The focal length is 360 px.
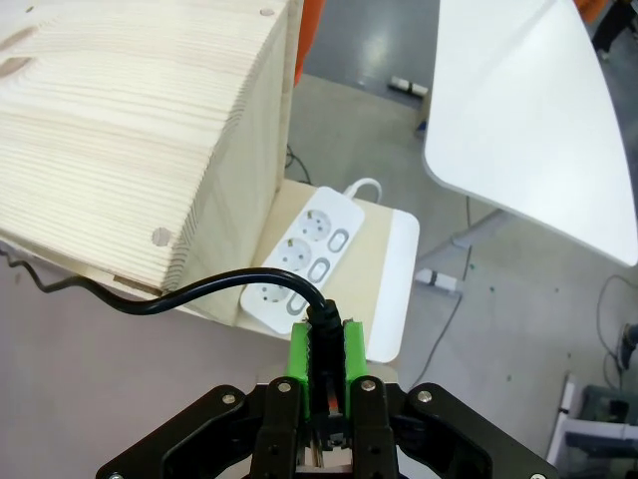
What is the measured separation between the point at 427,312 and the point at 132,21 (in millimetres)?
1432

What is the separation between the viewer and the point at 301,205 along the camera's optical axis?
1.482ft

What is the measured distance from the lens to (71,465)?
0.354 m

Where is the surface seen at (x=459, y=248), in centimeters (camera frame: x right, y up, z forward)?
(41.1, -0.5, 104.8)

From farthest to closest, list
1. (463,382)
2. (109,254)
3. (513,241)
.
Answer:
1. (513,241)
2. (463,382)
3. (109,254)

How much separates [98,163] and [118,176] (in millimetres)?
14

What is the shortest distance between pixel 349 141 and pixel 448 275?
2.442ft

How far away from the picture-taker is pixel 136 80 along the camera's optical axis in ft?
0.504

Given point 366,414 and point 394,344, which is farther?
point 394,344

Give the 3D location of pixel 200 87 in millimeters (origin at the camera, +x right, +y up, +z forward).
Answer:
(-60, 77, 157)

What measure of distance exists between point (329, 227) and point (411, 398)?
0.326 metres

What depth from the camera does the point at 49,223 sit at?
0.129 metres

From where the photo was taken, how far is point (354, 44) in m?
1.796

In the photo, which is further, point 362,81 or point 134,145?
point 362,81

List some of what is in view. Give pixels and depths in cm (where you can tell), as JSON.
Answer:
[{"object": "white power strip", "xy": [304, 261], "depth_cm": 40.1}, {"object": "cord", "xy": [188, 297]}]

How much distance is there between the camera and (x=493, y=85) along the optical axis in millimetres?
671

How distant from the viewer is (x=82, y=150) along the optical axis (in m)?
0.140

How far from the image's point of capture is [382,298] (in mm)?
437
